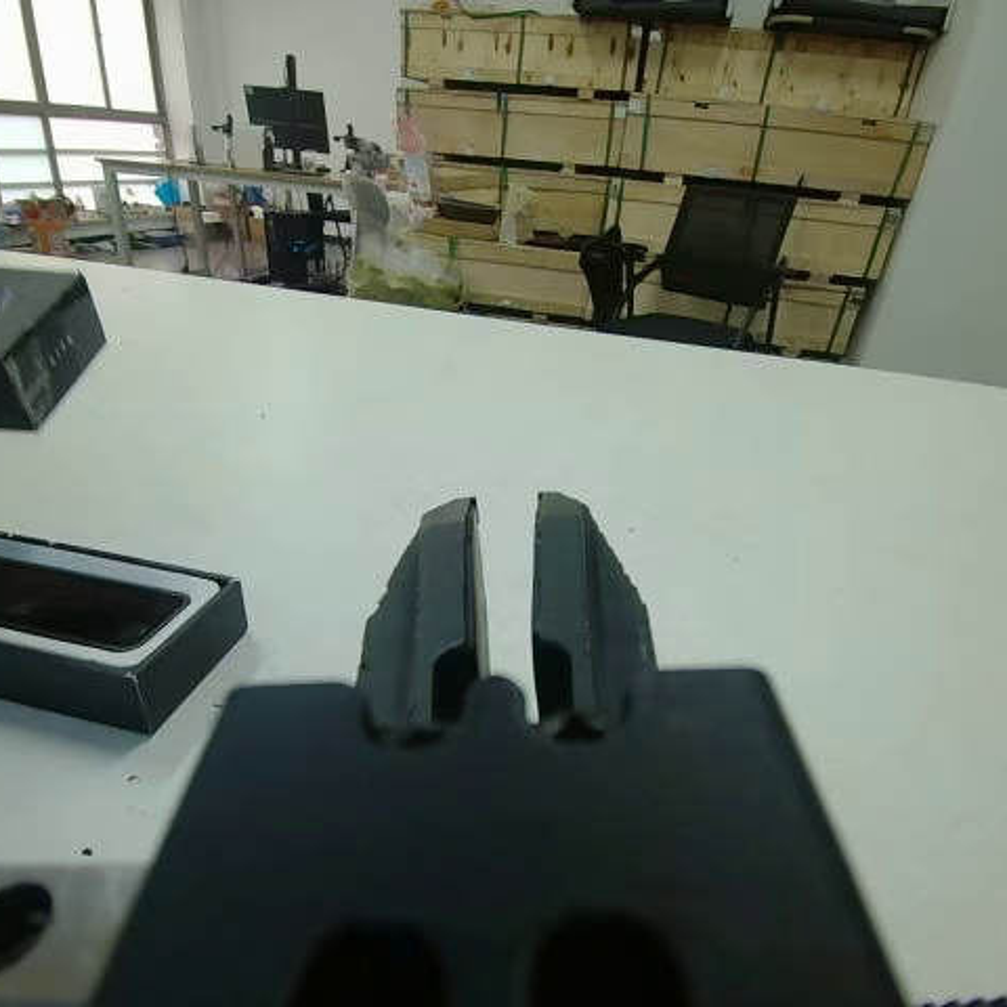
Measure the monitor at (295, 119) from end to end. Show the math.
Actual size ≈ 43.4 cm
Edges: (248, 116), (326, 121)
Size in the image = √((326 − 248)² + (121 − 116)²) = 78 px
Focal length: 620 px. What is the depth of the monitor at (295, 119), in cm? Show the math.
Distance = focal length × actual size / size in the image = 620 × 43.4 / 78 = 345.0 cm
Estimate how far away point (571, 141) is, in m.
2.732
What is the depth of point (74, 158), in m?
3.906
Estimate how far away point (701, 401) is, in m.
0.492
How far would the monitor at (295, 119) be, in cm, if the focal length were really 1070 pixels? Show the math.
Distance = focal length × actual size / size in the image = 1070 × 43.4 / 78 = 595.4 cm
